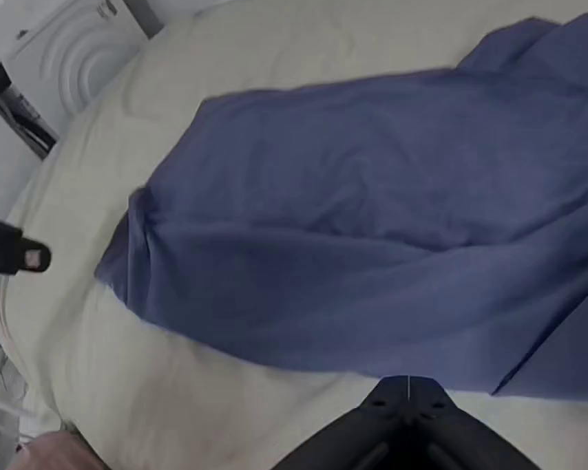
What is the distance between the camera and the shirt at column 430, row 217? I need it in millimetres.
304 millimetres.
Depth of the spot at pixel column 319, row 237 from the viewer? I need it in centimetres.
33.7 centimetres.
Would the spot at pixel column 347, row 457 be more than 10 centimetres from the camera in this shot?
No.
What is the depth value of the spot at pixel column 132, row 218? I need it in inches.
19.7 inches.
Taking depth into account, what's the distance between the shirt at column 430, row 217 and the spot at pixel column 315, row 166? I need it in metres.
0.148 metres.
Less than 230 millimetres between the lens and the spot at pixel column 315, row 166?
No.
